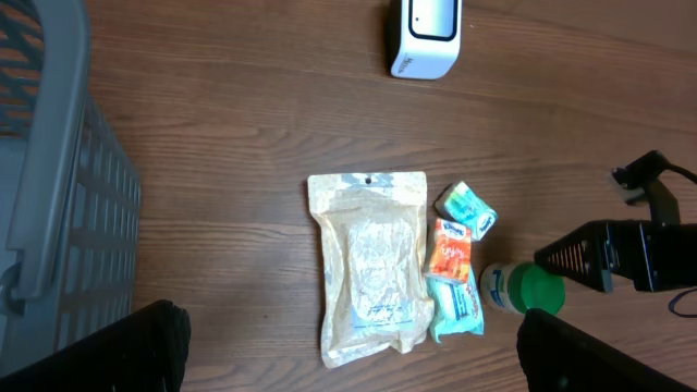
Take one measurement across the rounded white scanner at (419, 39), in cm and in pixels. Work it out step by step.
True size ≈ 10.1 cm
Edge pixels: (387, 39), (460, 39)
Size in pixels = 460 − 387 = 73 px
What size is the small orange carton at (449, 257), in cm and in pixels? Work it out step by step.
True size ≈ 7.5 cm
Edge pixels: (446, 280), (455, 223)
Size in pixels = √((455 − 446)² + (280 − 223)²) = 58 px
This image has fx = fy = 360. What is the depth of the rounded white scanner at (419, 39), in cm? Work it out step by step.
Distance from the camera = focal length × true size / size in pixels = 360 × 10.1 / 73 = 49.8 cm
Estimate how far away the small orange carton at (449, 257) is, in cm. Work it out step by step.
Distance from the camera = focal length × true size / size in pixels = 360 × 7.5 / 58 = 46.6 cm
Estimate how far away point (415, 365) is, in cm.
45.7
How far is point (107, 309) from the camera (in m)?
0.26
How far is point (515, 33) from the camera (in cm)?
60.3
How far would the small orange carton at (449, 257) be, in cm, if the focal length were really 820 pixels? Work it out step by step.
Distance from the camera = focal length × true size / size in pixels = 820 × 7.5 / 58 = 106.0 cm
